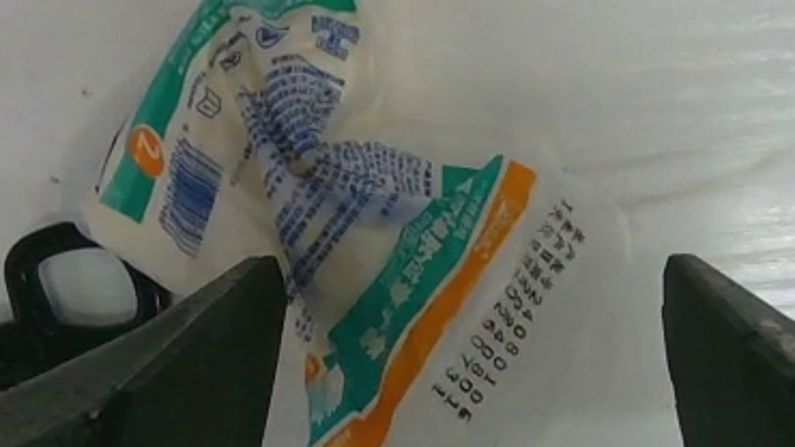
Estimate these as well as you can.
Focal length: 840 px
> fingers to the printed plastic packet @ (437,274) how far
0.3 inches
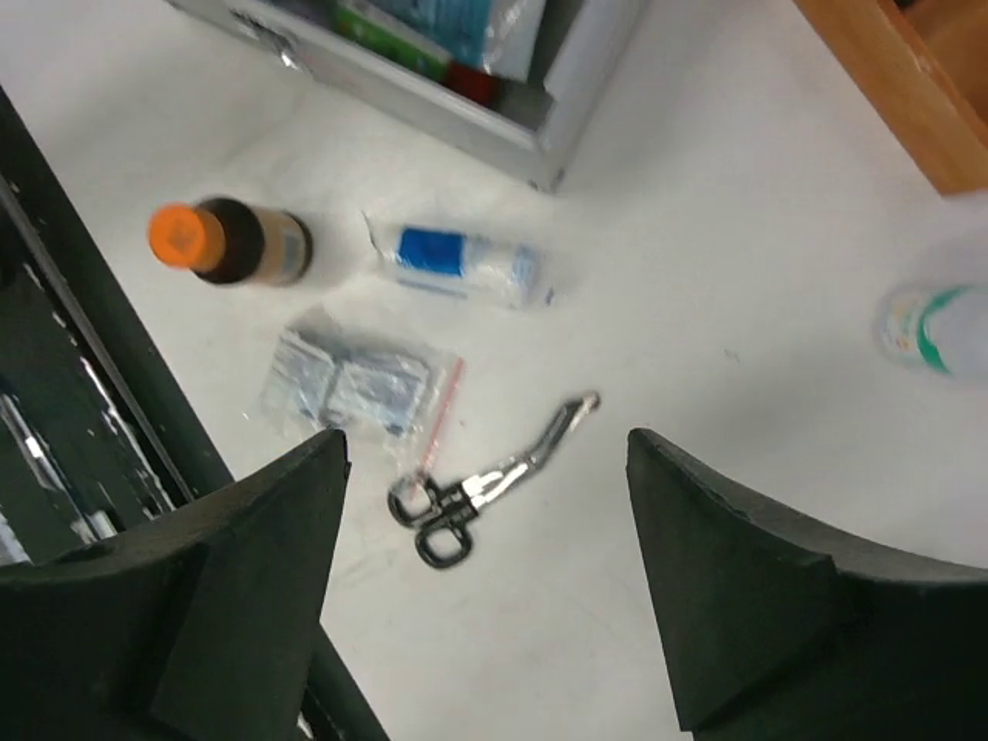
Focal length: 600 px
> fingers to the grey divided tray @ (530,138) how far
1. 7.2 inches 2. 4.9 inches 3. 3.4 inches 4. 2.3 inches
2. 4.9 inches
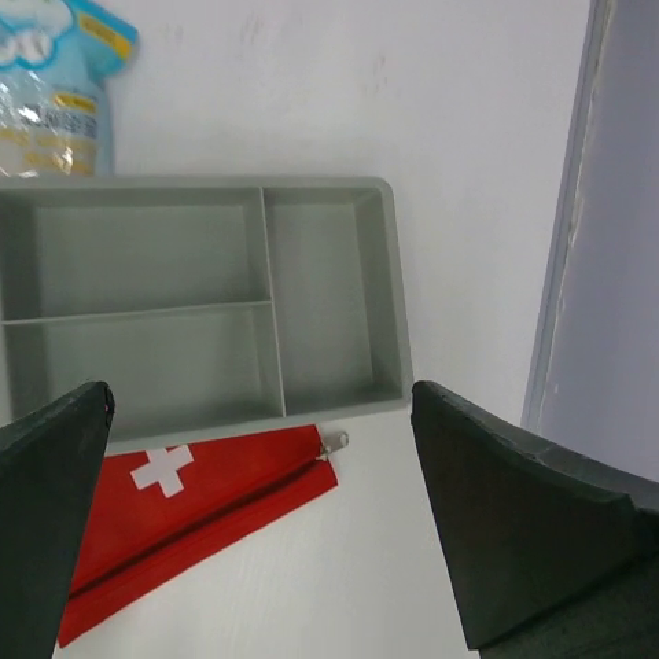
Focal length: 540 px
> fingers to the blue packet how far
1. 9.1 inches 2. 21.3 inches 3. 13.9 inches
1. 9.1 inches
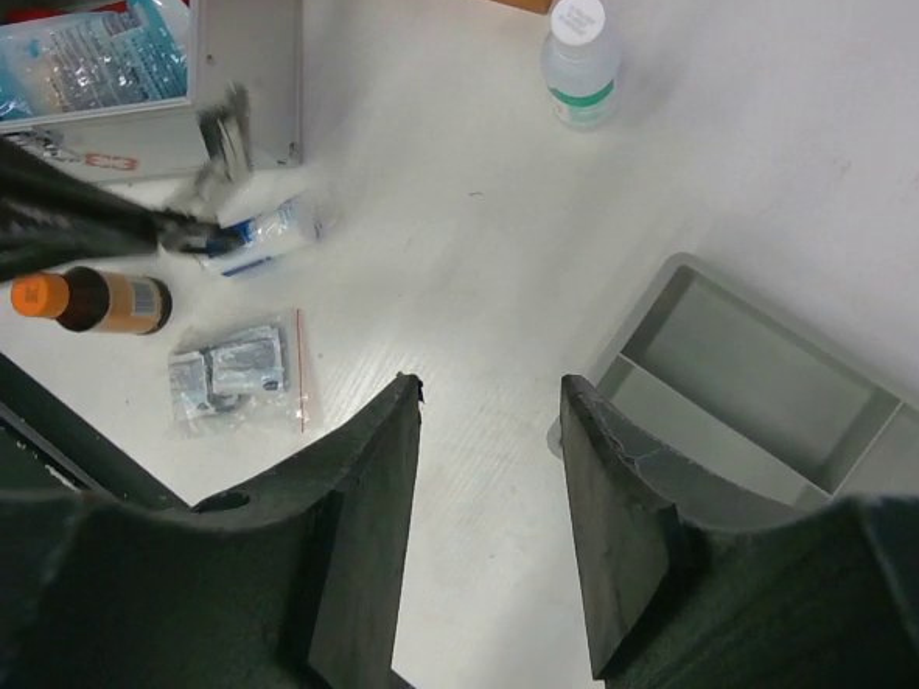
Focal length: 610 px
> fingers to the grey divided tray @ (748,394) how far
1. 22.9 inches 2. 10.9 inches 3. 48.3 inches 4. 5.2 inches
2. 10.9 inches
